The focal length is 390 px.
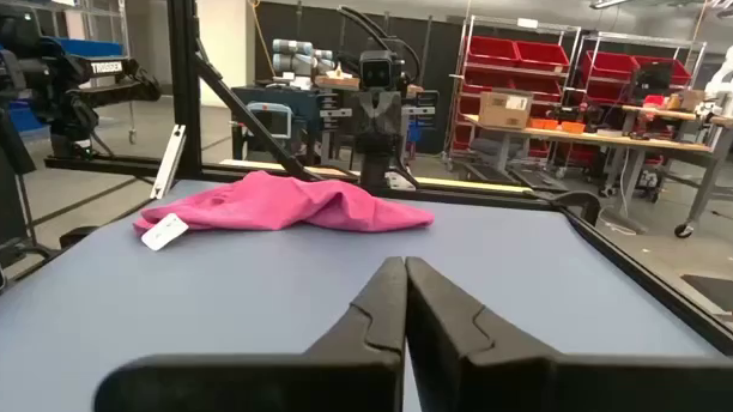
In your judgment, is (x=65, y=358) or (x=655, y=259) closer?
(x=65, y=358)

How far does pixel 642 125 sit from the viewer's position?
3.016 meters

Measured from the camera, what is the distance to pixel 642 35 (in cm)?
374.6

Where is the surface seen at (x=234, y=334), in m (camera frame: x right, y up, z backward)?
(-0.120, -0.117, -0.354)

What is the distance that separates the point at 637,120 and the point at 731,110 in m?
0.558

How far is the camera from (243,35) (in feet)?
12.685

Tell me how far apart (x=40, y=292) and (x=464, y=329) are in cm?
47.3

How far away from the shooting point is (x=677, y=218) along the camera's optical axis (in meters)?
3.286

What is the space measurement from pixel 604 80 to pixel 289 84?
2805 mm

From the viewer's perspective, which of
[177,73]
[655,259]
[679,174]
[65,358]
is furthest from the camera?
[679,174]

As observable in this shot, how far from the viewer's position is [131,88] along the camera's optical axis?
0.878 m

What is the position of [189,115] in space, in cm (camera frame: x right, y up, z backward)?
(-33.3, 17.0, -73.4)

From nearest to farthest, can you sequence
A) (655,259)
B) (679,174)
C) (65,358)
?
(65,358) → (655,259) → (679,174)

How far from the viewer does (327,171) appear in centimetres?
82.8

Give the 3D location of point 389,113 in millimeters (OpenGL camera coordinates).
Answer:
(34, 136, -574)

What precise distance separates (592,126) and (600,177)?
81.8cm

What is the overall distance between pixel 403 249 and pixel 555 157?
141.09 inches

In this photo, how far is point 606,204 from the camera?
3.400m

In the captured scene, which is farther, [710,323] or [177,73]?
[177,73]

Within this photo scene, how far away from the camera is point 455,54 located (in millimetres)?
3593

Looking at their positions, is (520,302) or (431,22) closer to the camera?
(520,302)

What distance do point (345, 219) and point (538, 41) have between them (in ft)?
12.415

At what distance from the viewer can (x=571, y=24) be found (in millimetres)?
3772
